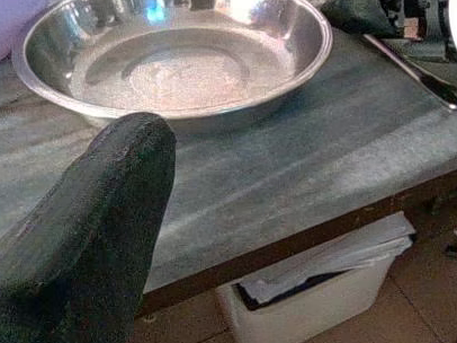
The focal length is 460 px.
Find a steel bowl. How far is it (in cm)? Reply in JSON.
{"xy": [208, 53], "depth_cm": 26.9}
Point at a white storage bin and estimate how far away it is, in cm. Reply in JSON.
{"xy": [343, 293], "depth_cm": 78.9}
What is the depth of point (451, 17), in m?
0.22
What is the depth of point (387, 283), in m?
0.95
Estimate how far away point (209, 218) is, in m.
0.18
